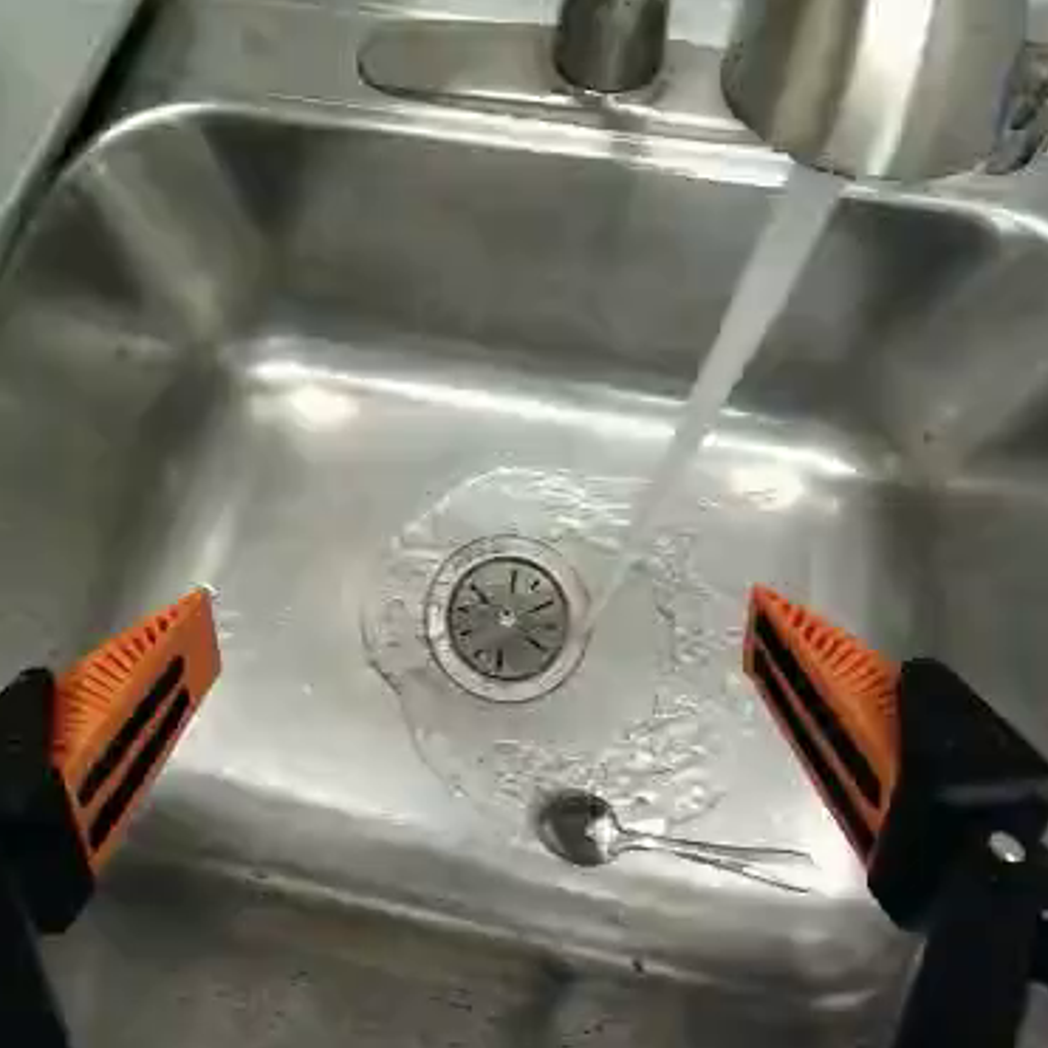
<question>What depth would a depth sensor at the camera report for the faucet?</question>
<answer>Roughly 4.4 inches</answer>
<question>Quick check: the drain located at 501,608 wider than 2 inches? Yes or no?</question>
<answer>Yes</answer>
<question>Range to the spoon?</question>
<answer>Roughly 16.1 inches</answer>
